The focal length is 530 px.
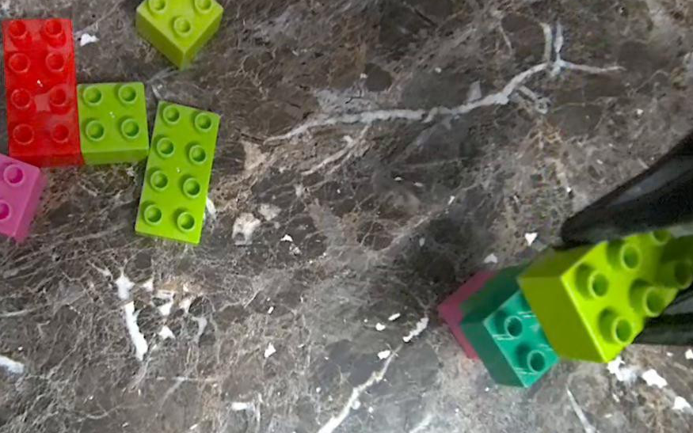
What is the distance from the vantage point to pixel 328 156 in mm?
293

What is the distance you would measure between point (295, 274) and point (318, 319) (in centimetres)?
2.5

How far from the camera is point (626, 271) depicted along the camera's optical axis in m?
0.197

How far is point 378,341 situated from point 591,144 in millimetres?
176

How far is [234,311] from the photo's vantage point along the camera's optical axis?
257 mm

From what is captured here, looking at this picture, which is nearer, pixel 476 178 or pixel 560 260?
pixel 560 260

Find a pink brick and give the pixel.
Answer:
(462, 308)

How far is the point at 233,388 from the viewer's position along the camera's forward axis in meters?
0.249

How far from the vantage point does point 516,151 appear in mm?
338

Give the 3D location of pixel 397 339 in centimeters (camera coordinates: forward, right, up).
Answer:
(28.7, 2.4, -6.0)

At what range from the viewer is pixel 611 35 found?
382 millimetres

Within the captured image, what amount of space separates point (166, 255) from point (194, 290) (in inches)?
0.83

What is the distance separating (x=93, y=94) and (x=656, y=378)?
1.099 feet

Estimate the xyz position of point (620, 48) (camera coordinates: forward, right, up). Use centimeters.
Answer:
(38.1, 16.2, 9.6)

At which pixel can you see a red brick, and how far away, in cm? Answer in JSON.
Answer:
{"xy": [40, 90], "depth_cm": 22.4}

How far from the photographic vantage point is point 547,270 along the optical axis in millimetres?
201

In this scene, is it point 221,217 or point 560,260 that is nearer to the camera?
point 560,260

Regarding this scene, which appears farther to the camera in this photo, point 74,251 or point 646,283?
point 74,251

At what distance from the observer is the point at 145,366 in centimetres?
23.6
